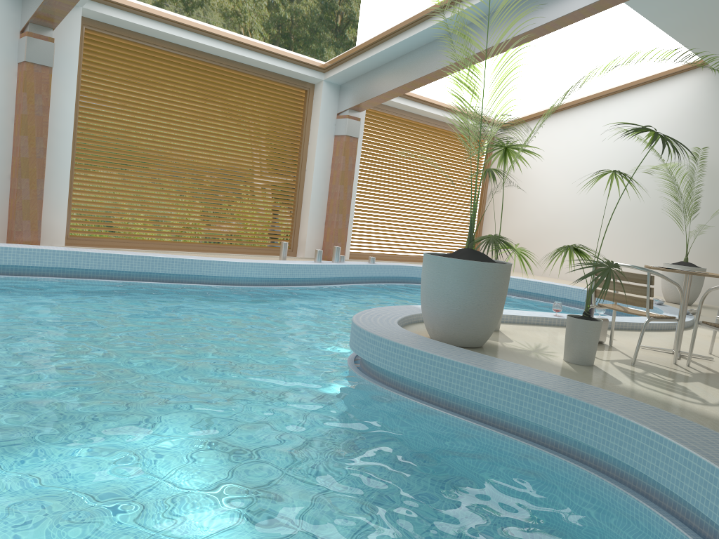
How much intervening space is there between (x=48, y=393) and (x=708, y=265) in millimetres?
11037

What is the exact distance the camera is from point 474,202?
4592mm

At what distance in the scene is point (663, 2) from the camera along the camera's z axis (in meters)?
8.52

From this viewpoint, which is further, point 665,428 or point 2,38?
point 2,38

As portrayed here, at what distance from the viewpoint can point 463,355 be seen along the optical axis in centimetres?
388

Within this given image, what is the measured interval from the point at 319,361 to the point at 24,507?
8.79ft

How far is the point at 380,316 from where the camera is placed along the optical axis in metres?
5.03

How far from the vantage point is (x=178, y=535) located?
2.08 m

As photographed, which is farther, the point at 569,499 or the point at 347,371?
the point at 347,371

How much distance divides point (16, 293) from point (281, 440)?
4.20 metres

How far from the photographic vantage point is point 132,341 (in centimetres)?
465

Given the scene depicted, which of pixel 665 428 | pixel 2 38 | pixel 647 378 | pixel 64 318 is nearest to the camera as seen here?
pixel 665 428

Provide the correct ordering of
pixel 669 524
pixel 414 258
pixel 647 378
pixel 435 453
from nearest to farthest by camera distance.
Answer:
pixel 669 524 < pixel 435 453 < pixel 647 378 < pixel 414 258

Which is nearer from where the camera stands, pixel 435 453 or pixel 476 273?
pixel 435 453

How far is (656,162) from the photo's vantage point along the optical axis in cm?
1173

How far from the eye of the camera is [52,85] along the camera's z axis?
774cm

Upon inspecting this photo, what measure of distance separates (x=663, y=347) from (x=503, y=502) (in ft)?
12.1

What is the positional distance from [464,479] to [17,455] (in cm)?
190

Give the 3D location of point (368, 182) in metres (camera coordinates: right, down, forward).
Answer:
(0.17, -1.71, 12.26)

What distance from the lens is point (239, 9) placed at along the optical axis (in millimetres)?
19079

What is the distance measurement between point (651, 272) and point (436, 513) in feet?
9.83

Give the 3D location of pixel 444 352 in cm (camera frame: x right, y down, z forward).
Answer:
(53, 52, 390)

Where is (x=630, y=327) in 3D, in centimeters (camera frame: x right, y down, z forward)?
(284, 61, 653)
